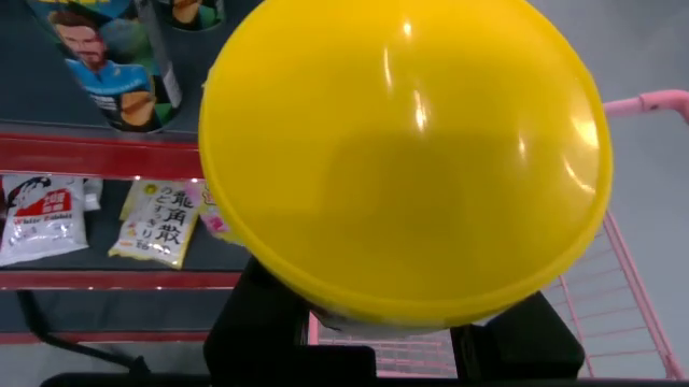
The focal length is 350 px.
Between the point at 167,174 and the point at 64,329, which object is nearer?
the point at 167,174

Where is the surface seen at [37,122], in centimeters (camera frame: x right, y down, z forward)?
(-26.1, -6.2, 30.9)

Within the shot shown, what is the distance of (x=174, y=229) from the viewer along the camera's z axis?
685 millimetres

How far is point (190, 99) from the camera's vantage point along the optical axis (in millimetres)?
339

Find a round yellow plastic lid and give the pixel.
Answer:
(404, 160)

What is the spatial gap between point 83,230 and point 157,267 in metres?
0.155

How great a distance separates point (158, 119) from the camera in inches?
11.92

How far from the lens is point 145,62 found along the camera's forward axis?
0.256 m

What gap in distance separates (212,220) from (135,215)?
0.160 metres

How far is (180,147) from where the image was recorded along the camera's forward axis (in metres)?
0.320

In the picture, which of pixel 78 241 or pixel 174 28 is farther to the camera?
pixel 78 241

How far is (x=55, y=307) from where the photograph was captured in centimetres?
97.1

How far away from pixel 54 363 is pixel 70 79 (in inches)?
39.98

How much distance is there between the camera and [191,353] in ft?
3.407

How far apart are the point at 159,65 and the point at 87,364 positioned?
1.084m

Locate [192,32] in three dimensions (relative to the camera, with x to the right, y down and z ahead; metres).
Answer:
(-0.165, -0.177, 0.394)

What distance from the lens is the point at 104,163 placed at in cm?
32.1

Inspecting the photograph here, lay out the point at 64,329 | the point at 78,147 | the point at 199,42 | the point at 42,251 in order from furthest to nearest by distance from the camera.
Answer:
the point at 64,329 → the point at 42,251 → the point at 199,42 → the point at 78,147
